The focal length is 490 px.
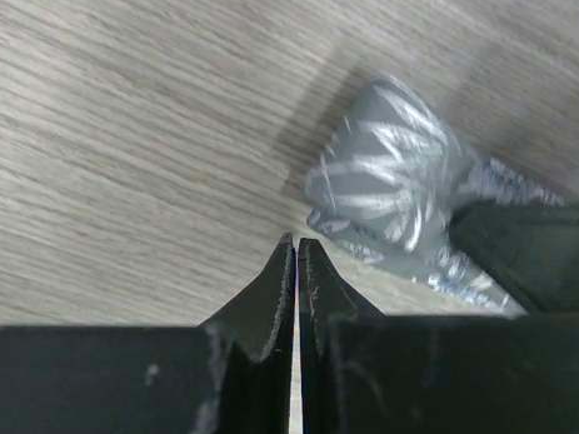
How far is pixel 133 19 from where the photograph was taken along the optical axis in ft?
0.45

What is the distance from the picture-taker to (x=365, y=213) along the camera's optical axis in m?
0.14

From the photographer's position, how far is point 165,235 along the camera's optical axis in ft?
0.52

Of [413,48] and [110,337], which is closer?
[110,337]

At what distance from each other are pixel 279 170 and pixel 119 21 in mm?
63

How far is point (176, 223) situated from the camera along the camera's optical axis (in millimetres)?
156

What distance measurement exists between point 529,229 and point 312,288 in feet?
0.21

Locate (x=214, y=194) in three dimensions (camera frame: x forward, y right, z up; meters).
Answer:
(0.155, -0.023, 0.007)

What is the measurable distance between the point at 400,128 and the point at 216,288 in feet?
0.26

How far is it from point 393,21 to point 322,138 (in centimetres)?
4.2

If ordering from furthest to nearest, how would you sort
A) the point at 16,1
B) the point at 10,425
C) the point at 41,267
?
the point at 41,267 > the point at 16,1 > the point at 10,425

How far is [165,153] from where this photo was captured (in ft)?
0.49

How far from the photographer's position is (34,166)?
145mm

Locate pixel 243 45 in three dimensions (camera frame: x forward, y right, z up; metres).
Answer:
(0.142, -0.014, 0.050)

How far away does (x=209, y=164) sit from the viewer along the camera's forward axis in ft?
0.50

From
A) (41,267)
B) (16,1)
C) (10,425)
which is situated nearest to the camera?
(10,425)

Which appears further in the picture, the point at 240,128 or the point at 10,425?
the point at 240,128

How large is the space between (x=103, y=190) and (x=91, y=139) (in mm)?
16

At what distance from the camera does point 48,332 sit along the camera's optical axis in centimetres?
3.5

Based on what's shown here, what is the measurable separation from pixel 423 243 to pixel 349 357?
111 millimetres

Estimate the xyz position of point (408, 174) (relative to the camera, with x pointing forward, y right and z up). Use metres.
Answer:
(0.139, 0.034, 0.012)

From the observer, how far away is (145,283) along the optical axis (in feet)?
0.53
